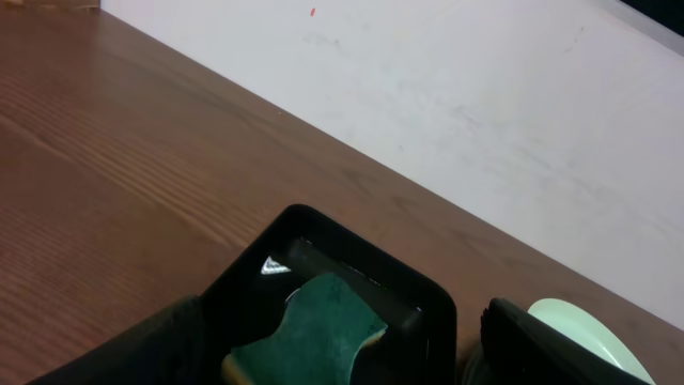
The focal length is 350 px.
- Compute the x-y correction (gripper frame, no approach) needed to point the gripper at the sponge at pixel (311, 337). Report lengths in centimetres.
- 2.3 cm to the left, then 12.7 cm down
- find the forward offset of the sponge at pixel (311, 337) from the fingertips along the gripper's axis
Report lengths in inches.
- ~4.1 in
